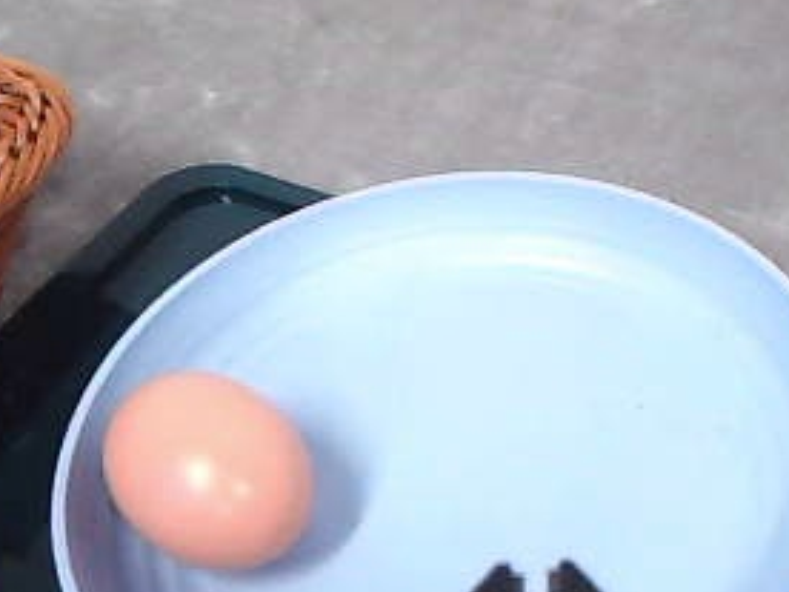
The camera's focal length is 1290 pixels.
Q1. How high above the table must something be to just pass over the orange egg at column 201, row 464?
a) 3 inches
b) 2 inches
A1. b

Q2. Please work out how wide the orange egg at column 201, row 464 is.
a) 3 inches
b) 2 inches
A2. b

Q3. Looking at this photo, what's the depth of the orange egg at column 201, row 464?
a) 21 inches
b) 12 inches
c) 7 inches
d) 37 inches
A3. b

